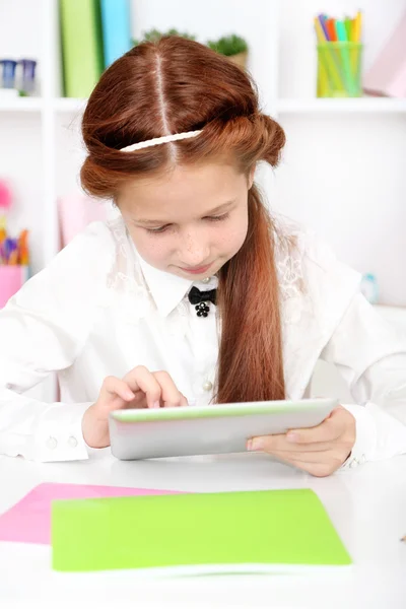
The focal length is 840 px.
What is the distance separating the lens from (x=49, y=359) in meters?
1.41

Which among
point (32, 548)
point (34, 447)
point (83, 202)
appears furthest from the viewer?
point (83, 202)

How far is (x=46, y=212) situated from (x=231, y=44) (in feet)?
2.39

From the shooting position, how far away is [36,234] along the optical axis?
275cm

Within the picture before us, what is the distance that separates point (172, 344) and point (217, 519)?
63 centimetres

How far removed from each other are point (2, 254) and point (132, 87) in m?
1.48

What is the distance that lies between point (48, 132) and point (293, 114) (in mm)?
771

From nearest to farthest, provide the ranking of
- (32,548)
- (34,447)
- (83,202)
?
1. (32,548)
2. (34,447)
3. (83,202)

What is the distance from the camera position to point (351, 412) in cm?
122

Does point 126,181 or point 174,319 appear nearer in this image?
point 126,181

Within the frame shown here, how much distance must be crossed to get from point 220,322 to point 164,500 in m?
0.55

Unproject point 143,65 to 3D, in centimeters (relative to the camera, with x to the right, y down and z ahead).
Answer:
(-8, -34, 119)

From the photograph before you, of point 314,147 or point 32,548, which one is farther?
point 314,147

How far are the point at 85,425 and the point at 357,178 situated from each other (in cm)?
170

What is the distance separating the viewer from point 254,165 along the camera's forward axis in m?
1.32

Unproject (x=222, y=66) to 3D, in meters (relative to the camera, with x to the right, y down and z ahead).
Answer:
(0.03, -0.35, 1.23)

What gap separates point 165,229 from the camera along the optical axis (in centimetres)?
122

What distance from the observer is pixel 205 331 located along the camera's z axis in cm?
148

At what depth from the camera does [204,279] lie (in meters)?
1.46

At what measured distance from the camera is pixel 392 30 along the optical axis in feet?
8.36

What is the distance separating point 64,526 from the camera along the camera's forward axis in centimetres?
87

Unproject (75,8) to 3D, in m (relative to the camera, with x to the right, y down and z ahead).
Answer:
(-0.36, -0.84, 2.38)

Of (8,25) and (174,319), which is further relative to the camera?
(8,25)
